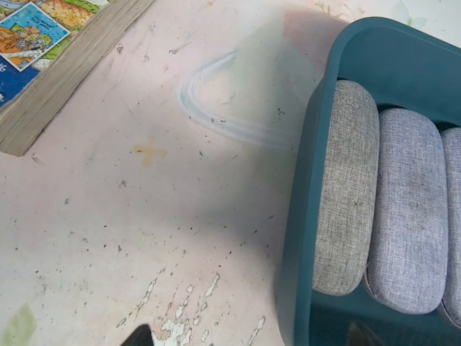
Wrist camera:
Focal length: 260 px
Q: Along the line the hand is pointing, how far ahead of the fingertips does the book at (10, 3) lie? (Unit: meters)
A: Looking down the gripper's axis, the fingertips are behind the book at (10, 3) by 0.140 meters.
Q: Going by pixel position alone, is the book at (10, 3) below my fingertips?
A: No.
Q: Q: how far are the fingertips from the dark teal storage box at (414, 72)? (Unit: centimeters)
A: The separation between the fingertips and the dark teal storage box at (414, 72) measures 22.5 centimeters.
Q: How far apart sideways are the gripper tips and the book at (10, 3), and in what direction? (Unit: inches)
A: The arm's lateral step to align the jaws with the book at (10, 3) is 6.2 inches left.
